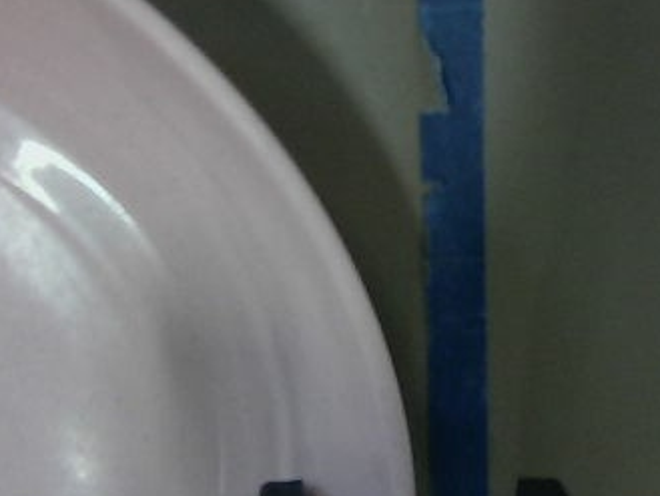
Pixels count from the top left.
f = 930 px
Pick the farther one: the surface at (580, 412) or the surface at (81, 137).
(A) the surface at (580, 412) (B) the surface at (81, 137)
A
Pick the farther one: the surface at (612, 486) or the surface at (402, 63).
(A) the surface at (612, 486) (B) the surface at (402, 63)
A
How much distance lies between the surface at (642, 77) and the surface at (612, 486), point to point?
(A) 2.8 inches (B) 1.8 inches (C) 7.1 inches (D) 4.5 inches
A
Please report the distance between the lens and the surface at (642, 77).
(A) 5.5 inches (B) 10.7 inches
A
Find the depth of the surface at (464, 320).
(A) 3.2 inches (B) 6.1 inches (C) 1.7 inches
B
What is the true 3D distance from the surface at (464, 320) to the surface at (402, 63)?
(A) 1.1 inches (B) 2.6 inches (C) 1.7 inches
C
Could you check if the surface at (508, 53) is closer to the camera than 4 inches?
(A) No (B) Yes
A
